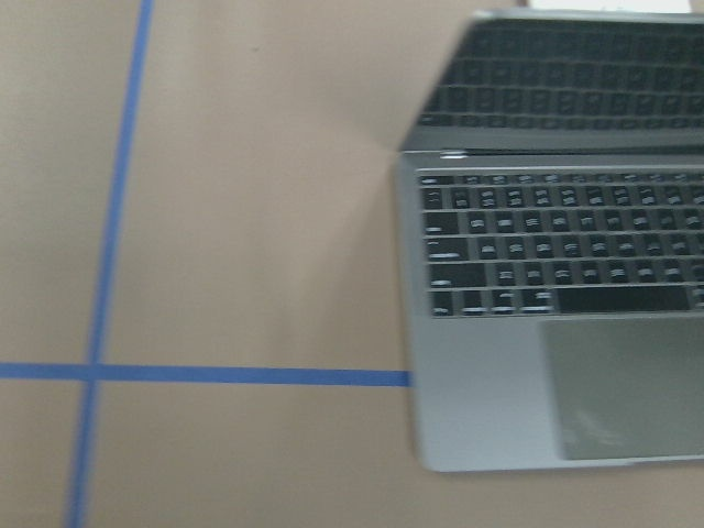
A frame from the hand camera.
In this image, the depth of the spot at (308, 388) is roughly 329 millimetres.
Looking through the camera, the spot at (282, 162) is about 367 millimetres away.
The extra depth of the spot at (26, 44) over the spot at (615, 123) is 62 millimetres.
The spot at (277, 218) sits 358 millimetres from the camera.
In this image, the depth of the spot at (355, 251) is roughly 351 millimetres.
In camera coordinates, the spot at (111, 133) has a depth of 372 millimetres.
